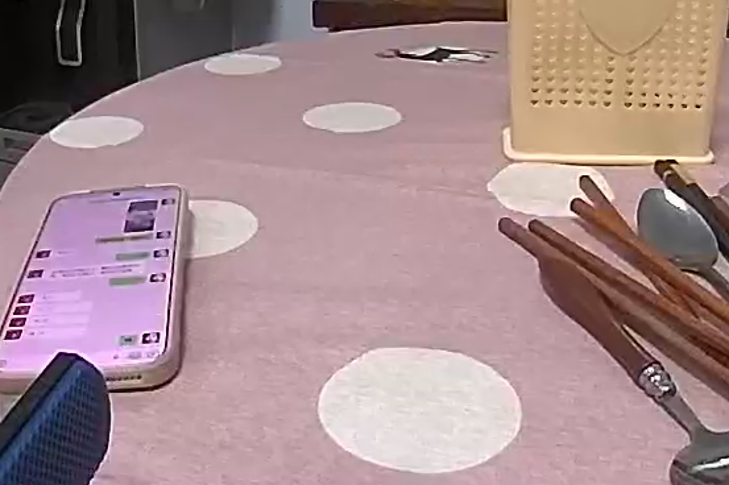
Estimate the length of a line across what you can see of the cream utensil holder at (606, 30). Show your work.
True size ≈ 13.1 cm
Opposite edges: (510, 30), (725, 30)
Size in pixels = 725 - 510 = 215 px
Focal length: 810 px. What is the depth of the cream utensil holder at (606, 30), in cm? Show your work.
Distance = focal length × true size / size in pixels = 810 × 13.1 / 215 = 49.4 cm
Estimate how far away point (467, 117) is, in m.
0.58
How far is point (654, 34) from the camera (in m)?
0.47
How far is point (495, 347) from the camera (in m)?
0.30
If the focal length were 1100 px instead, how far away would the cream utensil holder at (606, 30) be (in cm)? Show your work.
Distance = focal length × true size / size in pixels = 1100 × 13.1 / 215 = 67.0 cm
